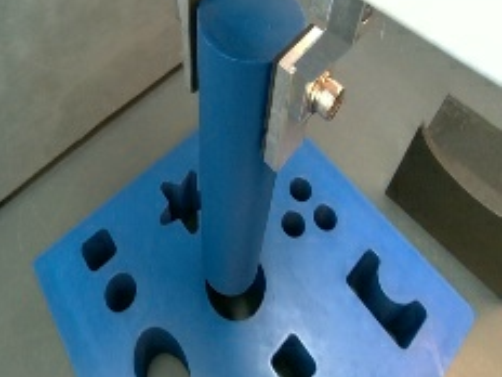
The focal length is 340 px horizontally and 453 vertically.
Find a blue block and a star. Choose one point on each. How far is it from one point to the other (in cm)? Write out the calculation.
Blue block: at (353, 334), depth ≈ 22.4 cm
Star: at (182, 200), depth ≈ 29.5 cm
Difference in the image plane ≈ 13.7 cm
Depth difference = 29.5 - 22.4 = 7.1 cm
Total distance = √(difference in the image plane² + depth difference²) = √(13.7² + 7.1²) = 15.4 cm
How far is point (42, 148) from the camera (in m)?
0.343
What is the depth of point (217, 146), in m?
0.140
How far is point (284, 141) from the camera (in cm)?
12.5
